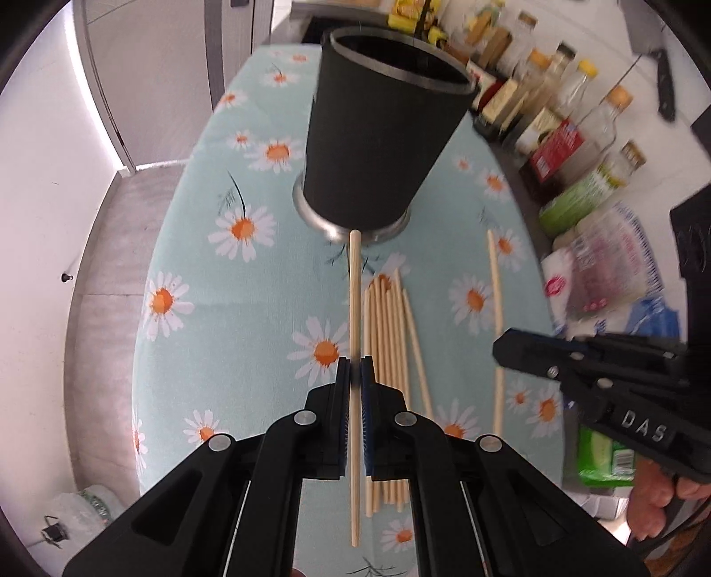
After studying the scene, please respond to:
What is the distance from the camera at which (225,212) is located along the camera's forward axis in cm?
24.0

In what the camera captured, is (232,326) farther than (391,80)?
Yes

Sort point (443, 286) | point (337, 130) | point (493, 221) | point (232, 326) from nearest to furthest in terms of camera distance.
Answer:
point (337, 130)
point (232, 326)
point (443, 286)
point (493, 221)

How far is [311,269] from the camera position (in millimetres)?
241

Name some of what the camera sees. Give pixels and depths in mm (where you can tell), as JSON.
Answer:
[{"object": "black cup", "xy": [381, 132], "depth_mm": 151}, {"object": "daisy tablecloth", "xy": [231, 284], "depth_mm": 220}, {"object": "pale wooden chopstick", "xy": [354, 289]}, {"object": "green packet", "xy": [604, 452]}]

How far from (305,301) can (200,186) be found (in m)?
0.18

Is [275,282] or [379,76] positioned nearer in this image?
[379,76]

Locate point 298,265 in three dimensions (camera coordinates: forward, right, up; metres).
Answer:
(0.239, -0.052, 0.028)

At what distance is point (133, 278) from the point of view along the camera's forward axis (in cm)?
97.2

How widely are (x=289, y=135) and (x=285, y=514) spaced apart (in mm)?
359

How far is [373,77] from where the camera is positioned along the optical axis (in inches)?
4.50

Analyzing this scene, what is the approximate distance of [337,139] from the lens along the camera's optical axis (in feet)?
0.54

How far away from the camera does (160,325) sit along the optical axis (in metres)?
0.19

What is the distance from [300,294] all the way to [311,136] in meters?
0.13

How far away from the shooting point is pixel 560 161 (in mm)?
281

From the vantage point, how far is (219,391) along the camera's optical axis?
18.9cm

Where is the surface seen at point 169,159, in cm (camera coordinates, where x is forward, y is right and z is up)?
(113.9, -107.0, 78.6)

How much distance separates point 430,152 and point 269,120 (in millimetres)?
248
